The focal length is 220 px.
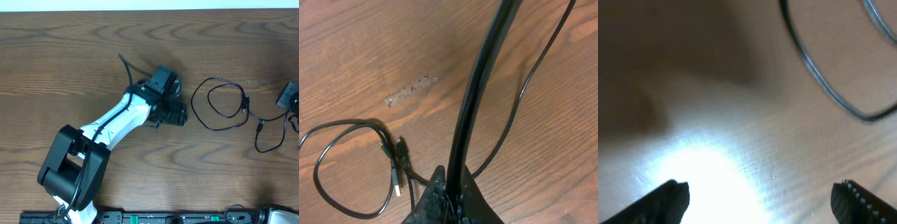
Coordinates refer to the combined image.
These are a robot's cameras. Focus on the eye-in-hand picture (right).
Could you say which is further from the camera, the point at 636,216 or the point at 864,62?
the point at 864,62

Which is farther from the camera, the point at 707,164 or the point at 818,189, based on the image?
the point at 818,189

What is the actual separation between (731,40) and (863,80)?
112 millimetres

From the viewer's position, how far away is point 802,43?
14.4cm

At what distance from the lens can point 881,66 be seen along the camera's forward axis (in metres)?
0.175

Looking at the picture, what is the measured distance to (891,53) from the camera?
17.6 centimetres

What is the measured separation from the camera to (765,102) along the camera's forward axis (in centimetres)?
14.2

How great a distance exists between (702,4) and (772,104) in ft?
0.231

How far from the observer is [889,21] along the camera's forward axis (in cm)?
16.9

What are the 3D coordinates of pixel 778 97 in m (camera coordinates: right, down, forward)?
(0.021, -0.010, 0.145)

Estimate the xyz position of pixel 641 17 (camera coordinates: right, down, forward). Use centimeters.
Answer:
(-5.1, -4.6, 10.9)

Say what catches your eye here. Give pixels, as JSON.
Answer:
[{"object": "black cord", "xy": [841, 105]}]

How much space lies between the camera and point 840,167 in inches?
7.08

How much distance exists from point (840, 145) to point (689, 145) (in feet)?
0.392

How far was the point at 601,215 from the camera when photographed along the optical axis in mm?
120

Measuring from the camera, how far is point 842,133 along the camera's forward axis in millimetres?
173

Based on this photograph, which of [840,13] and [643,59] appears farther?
[840,13]

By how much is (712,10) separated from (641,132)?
75mm
